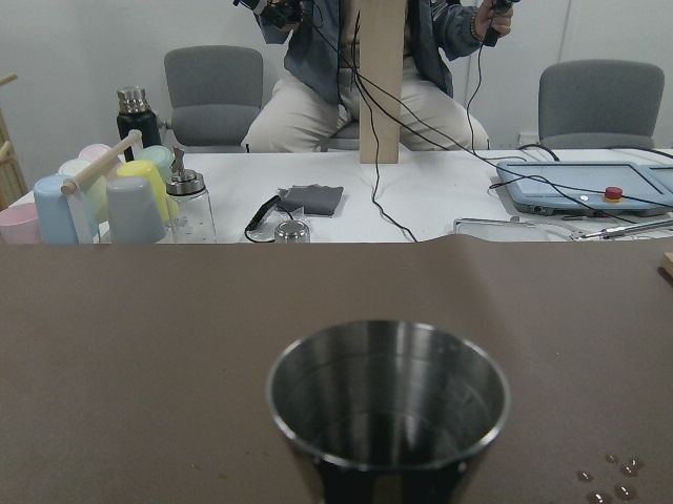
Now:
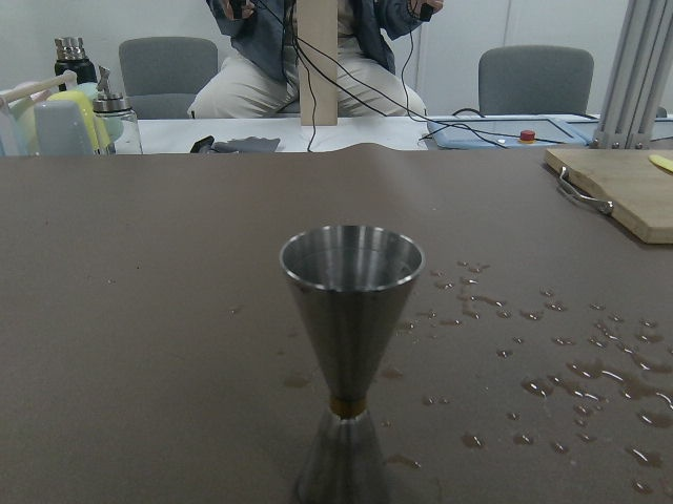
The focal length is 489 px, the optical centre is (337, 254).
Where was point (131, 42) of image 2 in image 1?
[177, 52]
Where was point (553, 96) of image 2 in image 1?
[619, 114]
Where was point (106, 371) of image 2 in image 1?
out of view
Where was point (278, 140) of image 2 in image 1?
[341, 188]
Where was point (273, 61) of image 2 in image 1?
[329, 84]
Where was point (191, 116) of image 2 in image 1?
[246, 149]
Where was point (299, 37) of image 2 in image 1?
[362, 74]
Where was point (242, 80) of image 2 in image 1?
[296, 108]
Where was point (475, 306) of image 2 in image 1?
out of view
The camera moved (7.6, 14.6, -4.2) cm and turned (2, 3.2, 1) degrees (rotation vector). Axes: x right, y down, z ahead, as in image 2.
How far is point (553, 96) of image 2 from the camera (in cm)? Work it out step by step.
Same point in image 1: (619, 114)
Lens distortion: small
With the camera's turn undone = (619, 114) rotated by (-2, -3.2, -1) degrees = (579, 132)
Shift in y = 132 − 96 = 36 px
Pixels from centre = 132 − 254 = -122 px
Depth = (focal length × move down − pixels from centre × move ahead) / shift = (489 × 14.6 − (-122) × (-4.2)) / 36 = (7139.4 − 512.4) / 36 = 6627 / 36 = 184.1 cm
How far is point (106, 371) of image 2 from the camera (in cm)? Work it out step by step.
Same point in image 1: out of view, so can't triangulate
Depth by eye ≈ 28.0 cm
